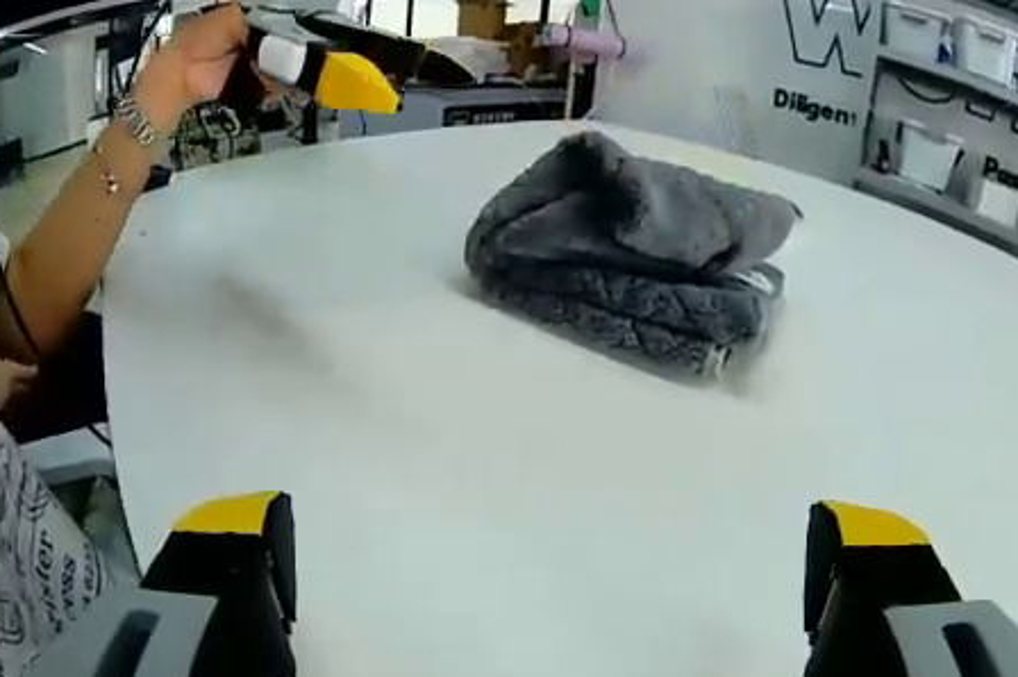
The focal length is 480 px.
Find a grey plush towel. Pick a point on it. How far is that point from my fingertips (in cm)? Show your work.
Where the fingertips would meet: at (590, 470), depth ~ 12.8 cm
Grey plush towel: at (664, 257), depth ~ 26.1 cm
Forward = object depth - fingertip depth = 26.1 - 12.8 = 13.3 cm
Right of the fingertips ~ 5.2 cm
Down from the fingertips ~ -6.4 cm
Distance = sqrt(forward**2 + right**2 + down**2) = sqrt(13.3**2 + 5.2**2 + (-6.4)**2) = 15.6 cm
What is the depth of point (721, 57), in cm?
248.2
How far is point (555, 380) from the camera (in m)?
0.24
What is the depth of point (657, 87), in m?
2.69
